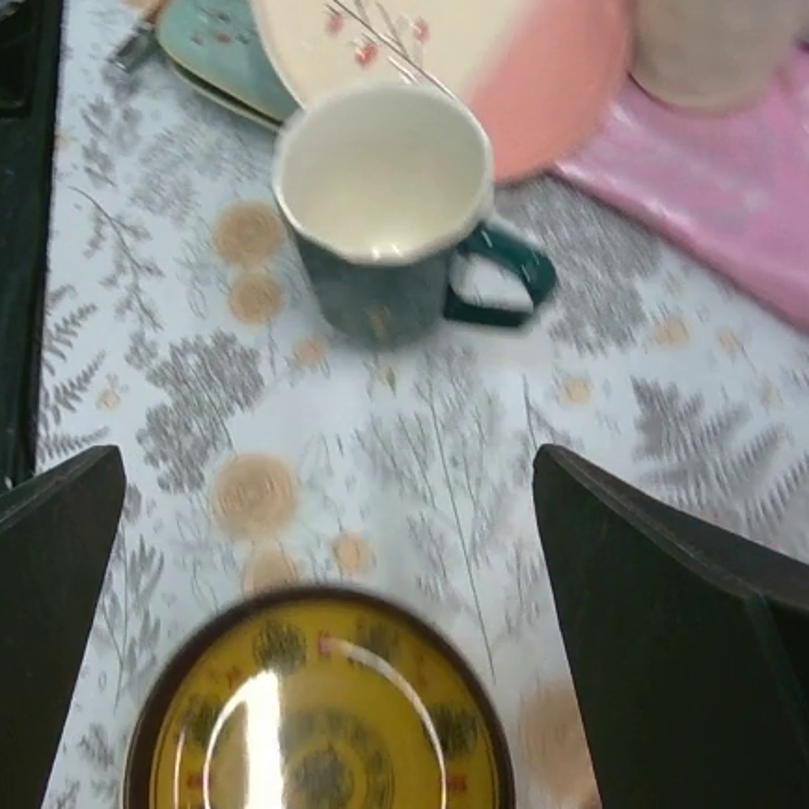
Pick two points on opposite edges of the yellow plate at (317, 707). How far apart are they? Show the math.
True size ~ 13.7 cm
Edge pixels: (148, 696), (487, 696)
Apparent size = 487 - 148 = 339 px
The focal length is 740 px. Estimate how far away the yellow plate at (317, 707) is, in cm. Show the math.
Distance = focal length * true size / apparent size = 740 * 13.7 / 339 = 29.9 cm
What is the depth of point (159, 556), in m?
0.340
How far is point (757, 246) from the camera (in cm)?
35.2
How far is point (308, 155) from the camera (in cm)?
28.6
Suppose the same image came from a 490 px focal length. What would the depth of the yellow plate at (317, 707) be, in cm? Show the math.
Distance = focal length * true size / apparent size = 490 * 13.7 / 339 = 19.8 cm
